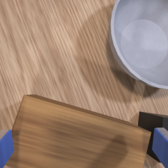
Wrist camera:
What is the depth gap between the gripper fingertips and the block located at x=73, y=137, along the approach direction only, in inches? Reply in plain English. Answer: To be level with the block located at x=73, y=137, the gripper must still advance 0.6 in.
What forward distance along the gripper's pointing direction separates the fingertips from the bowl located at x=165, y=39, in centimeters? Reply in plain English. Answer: The approach depth from the fingertips to the bowl located at x=165, y=39 is about 10.6 cm.
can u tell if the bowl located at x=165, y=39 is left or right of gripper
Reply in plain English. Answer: To center on the bowl located at x=165, y=39, the arm must translate right.
